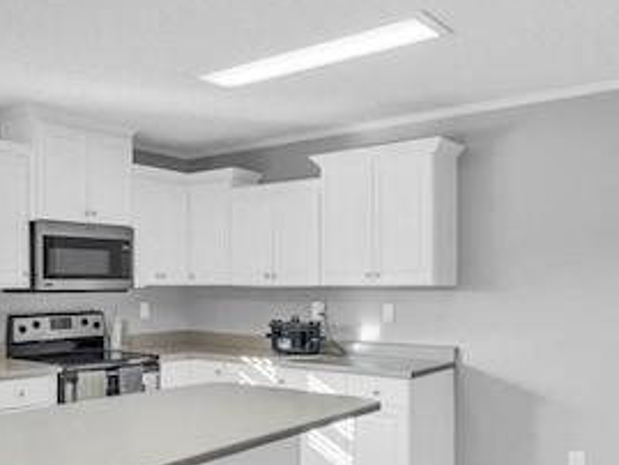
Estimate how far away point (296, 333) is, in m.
4.711
